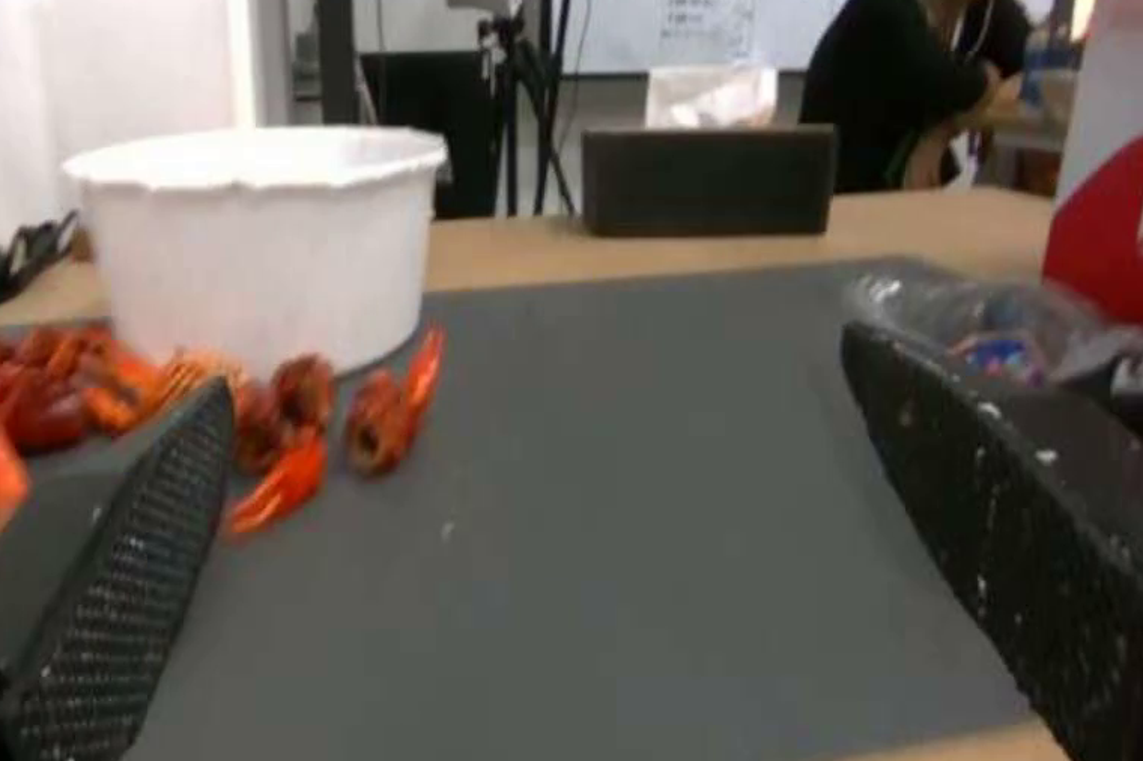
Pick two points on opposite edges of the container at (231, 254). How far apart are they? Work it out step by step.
Real span: about 18.0 cm
Endpoints: (96, 261), (427, 245)
Span in the image = sqrt((427 - 96)^2 + (261 - 245)^2) = 331 px
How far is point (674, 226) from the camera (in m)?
0.69
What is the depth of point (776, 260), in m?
0.61
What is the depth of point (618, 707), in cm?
20.9
